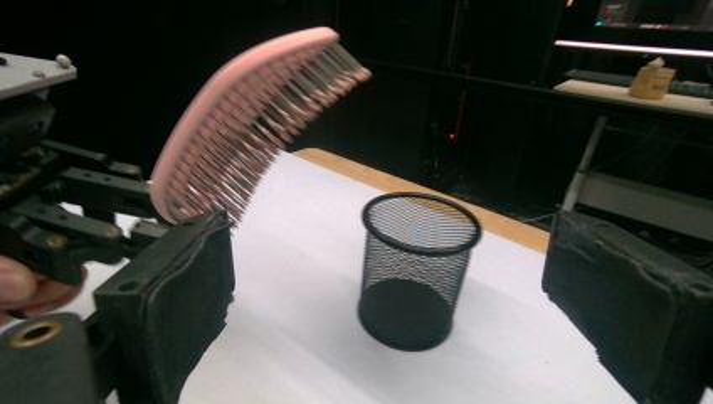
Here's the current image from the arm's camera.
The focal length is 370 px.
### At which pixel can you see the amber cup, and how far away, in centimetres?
Not visible.

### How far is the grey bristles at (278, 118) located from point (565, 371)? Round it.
About 29 cm.

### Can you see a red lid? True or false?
False.

